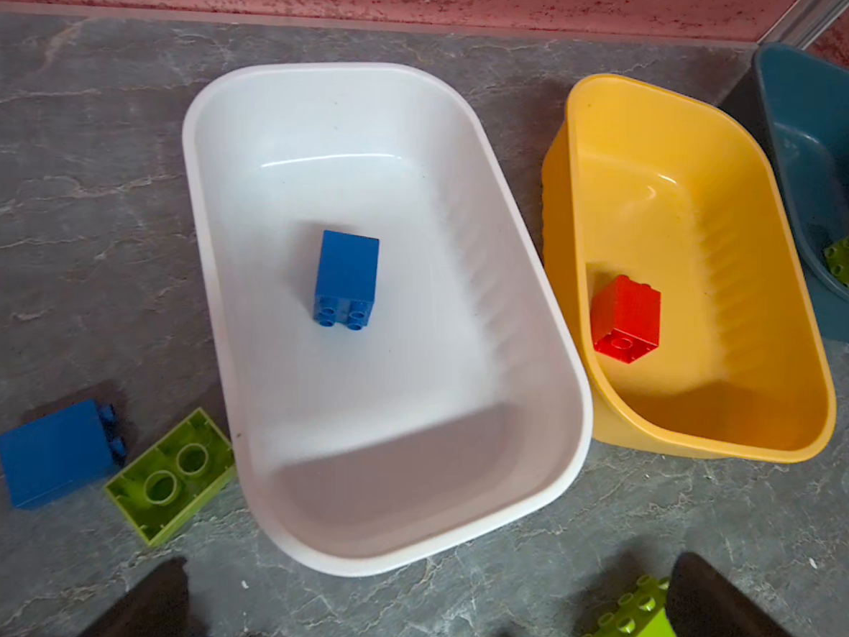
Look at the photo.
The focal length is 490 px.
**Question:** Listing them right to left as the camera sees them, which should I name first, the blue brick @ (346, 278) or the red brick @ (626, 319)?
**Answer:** The red brick

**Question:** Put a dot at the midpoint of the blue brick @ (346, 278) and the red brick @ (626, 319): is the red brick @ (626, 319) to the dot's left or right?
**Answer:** Right

